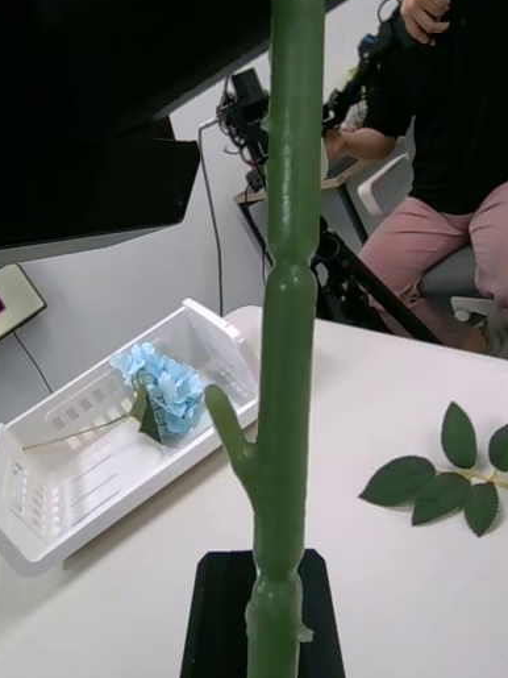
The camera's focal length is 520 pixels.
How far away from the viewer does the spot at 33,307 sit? Approximately 206.9cm.
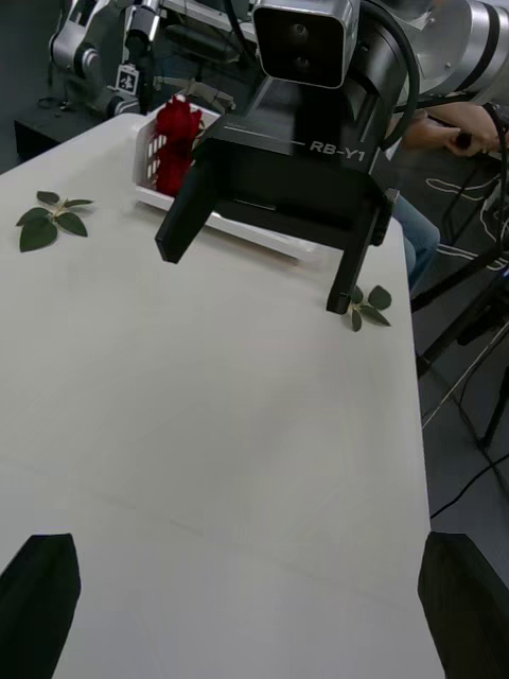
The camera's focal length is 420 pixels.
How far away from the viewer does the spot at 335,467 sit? Approximately 46.9cm.
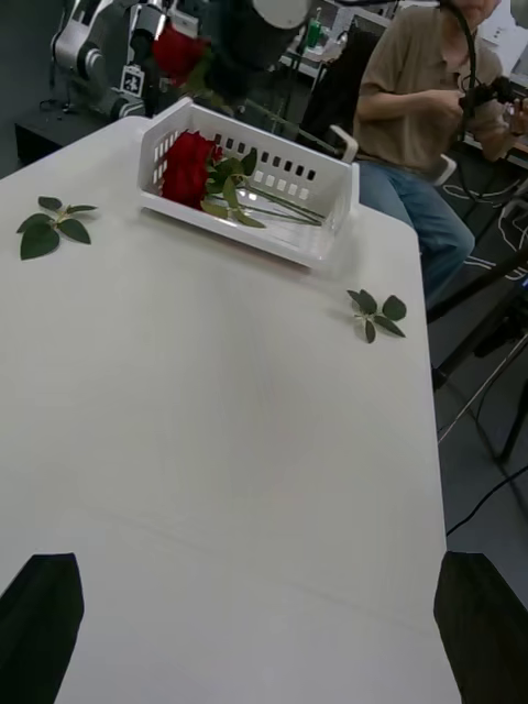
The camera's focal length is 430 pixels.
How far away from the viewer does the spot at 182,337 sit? Approximately 54.8cm.
